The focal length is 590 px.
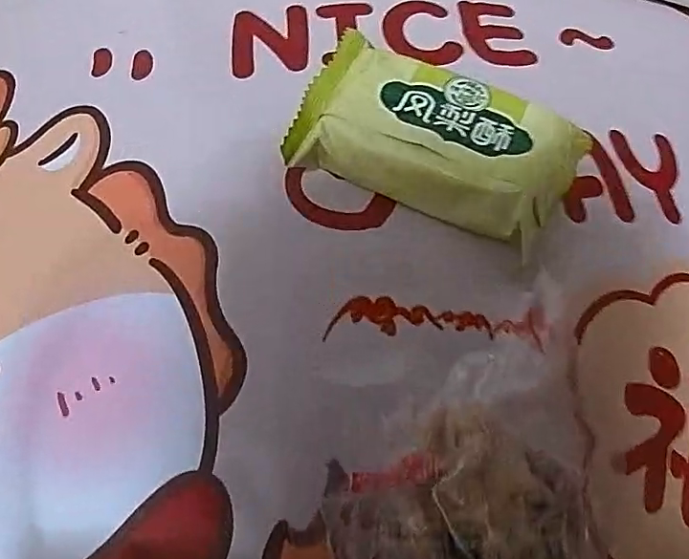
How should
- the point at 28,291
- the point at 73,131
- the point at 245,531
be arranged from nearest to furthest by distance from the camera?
1. the point at 245,531
2. the point at 28,291
3. the point at 73,131

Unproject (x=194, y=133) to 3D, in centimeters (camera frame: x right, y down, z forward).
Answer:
(-4.0, -4.2, 15.6)

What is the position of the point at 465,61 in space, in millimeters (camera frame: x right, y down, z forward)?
(36, -68, 171)

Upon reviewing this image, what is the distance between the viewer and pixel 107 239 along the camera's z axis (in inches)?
5.62

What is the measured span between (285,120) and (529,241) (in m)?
0.072

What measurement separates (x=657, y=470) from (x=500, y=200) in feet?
0.245

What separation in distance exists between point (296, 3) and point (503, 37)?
67mm

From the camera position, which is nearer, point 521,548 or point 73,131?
point 521,548

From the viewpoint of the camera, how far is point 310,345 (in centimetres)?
13.2

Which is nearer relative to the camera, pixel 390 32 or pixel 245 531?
pixel 245 531

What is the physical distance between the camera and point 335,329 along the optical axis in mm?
134

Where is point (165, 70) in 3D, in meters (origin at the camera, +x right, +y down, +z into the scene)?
(-0.053, -0.066, 0.167)

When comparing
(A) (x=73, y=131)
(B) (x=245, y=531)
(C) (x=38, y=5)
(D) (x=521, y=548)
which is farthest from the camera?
(C) (x=38, y=5)

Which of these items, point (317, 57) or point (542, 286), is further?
point (317, 57)

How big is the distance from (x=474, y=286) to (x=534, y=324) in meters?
0.017

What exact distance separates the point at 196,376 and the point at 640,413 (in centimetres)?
10.6

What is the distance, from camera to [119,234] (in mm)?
143

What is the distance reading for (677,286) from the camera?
143 millimetres

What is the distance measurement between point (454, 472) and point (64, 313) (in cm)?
9.9

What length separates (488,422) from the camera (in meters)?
0.101

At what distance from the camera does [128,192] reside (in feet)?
0.487

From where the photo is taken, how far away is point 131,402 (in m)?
0.126

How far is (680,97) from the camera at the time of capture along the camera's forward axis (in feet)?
0.570
